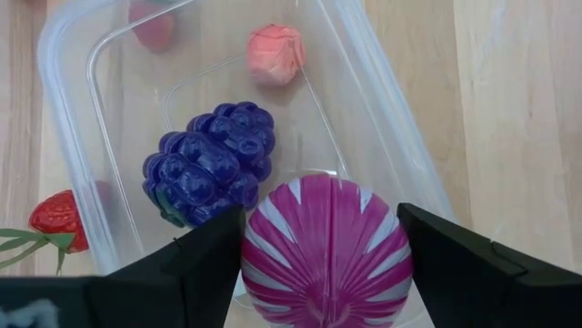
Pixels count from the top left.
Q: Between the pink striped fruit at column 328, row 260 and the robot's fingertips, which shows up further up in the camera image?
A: In the camera image, the robot's fingertips appear further up.
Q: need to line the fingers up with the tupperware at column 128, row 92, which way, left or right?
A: Confirmed: left.
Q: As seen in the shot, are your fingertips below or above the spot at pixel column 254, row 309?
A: In the shot, the fingertips are above the spot at pixel column 254, row 309.
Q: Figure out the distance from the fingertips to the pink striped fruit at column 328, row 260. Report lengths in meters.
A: 0.031 m from the fingertips.
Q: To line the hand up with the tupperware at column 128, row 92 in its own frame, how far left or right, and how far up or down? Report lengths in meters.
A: Move the gripper 0.103 m left and 0.036 m up.
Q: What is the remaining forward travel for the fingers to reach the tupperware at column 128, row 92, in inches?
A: Close to 2.9 in.
